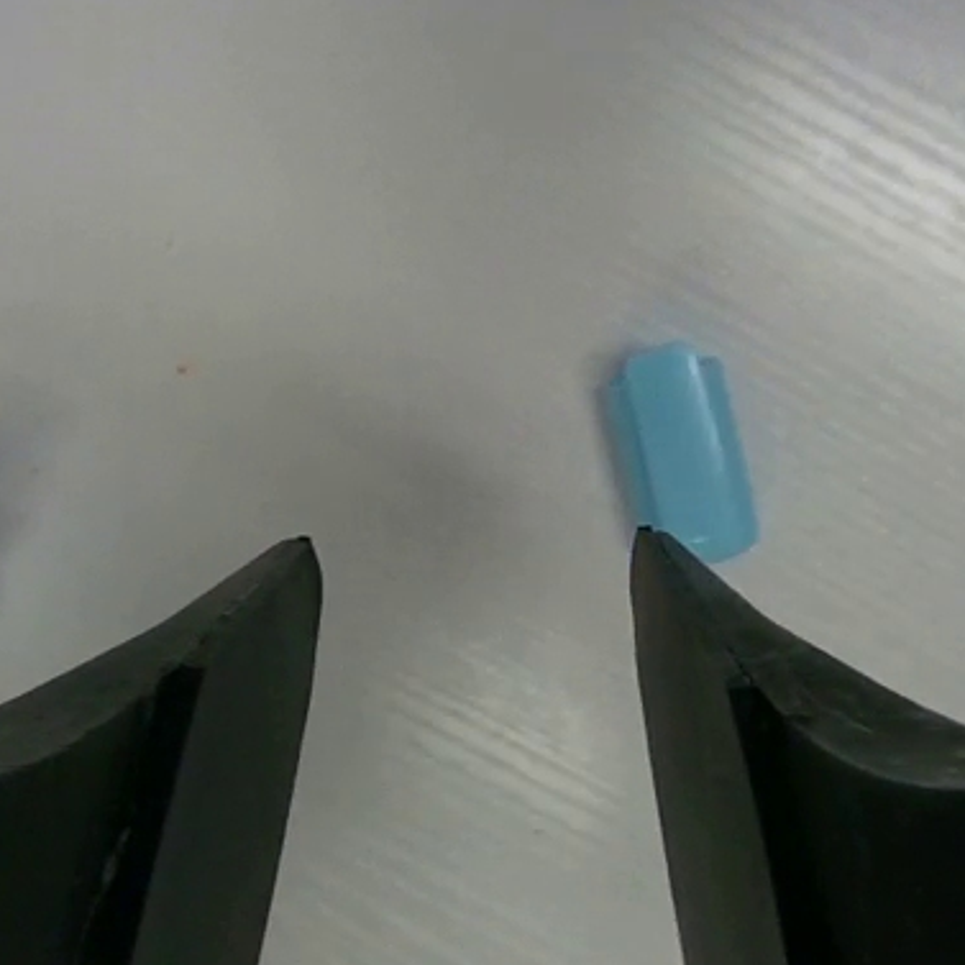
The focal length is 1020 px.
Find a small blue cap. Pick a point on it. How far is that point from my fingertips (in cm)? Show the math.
Where the fingertips would meet: at (473, 559), depth ≈ 14.9 cm
Small blue cap: at (671, 421), depth ≈ 20.4 cm
Forward = object depth - fingertip depth = 20.4 - 14.9 = 5.5 cm
Right of the fingertips ≈ 3.8 cm
Down from the fingertips ≈ -2.1 cm
Straight-line distance = √(forward² + right² + down²) = √(5.5² + 3.8² + (-2.1)²) = 7.0 cm
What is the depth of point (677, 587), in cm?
11.9
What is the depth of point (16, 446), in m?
0.223
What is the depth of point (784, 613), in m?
0.213
